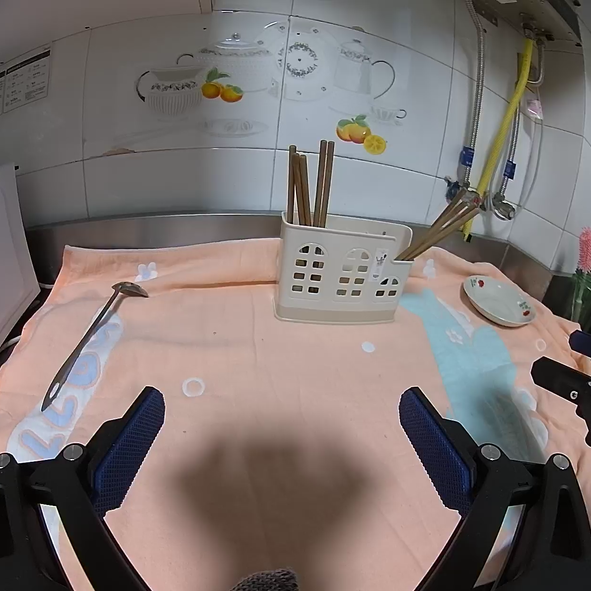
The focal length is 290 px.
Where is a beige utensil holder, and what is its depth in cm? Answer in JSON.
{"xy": [340, 273], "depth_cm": 38.0}
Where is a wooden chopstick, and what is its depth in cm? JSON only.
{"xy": [322, 148], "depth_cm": 28.0}
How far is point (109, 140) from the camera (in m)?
0.355
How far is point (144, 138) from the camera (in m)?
0.370
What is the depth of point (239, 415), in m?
0.277
